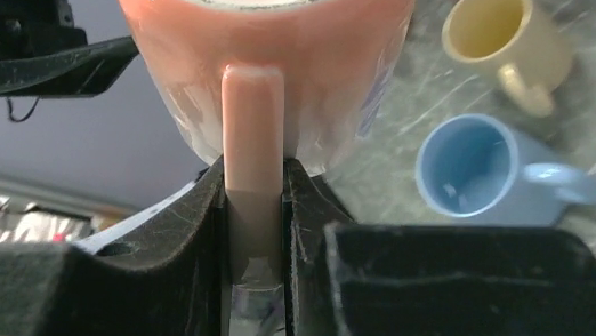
(1) Seen from the camera, does reaching the pale yellow cup from its right put the hand between the handle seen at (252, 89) and the pale yellow cup?
Solution: no
(2) Does a rightward nudge carry the pale yellow cup toward the centre or away from the centre of the image?
Solution: away from the centre
(3) If the handle were tagged 'large' and the pale yellow cup tagged 'small', would the tags be wrong?
Solution: yes
(4) From one position equally far from both, which of the handle or the pale yellow cup would still fit entirely in the frame at a tighter zoom?
Solution: the handle
